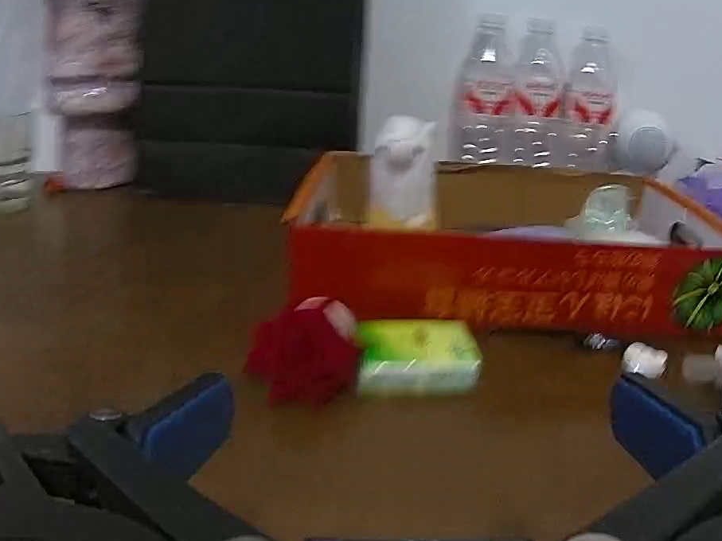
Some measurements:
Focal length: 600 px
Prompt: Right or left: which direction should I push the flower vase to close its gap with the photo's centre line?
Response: right

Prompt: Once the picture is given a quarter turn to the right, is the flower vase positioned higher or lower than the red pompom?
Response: higher

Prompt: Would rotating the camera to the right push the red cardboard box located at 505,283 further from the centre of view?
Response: no

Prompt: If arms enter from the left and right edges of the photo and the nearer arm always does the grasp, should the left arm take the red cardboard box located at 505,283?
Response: no

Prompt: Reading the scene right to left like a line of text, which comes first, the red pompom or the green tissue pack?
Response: the green tissue pack

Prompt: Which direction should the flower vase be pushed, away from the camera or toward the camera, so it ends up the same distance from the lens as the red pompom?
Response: toward the camera

